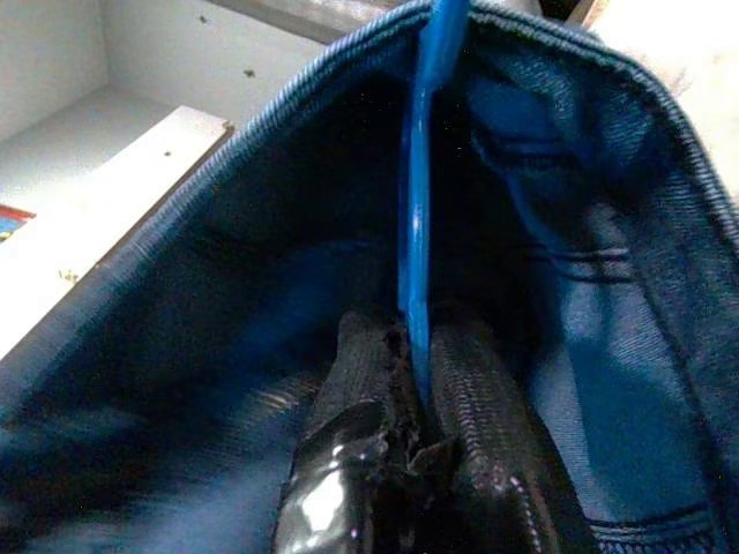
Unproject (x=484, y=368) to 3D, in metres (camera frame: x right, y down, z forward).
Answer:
(0.017, 0.013, 0.067)

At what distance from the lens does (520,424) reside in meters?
0.061

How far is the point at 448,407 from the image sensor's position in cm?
6.4

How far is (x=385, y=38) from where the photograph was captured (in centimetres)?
7.2

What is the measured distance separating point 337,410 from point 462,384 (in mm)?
17

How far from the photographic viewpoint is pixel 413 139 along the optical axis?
0.073 meters

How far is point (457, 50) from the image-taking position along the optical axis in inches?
2.72

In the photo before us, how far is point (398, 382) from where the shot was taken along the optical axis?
6.6 centimetres

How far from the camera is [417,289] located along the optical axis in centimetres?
7.7

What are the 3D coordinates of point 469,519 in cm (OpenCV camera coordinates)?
(1.2, 2.9, 5.5)

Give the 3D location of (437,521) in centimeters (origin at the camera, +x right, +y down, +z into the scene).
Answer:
(0.8, 3.0, 5.8)

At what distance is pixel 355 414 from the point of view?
0.061 metres

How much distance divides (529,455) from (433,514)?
1.4 centimetres

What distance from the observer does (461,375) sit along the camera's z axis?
0.217 ft
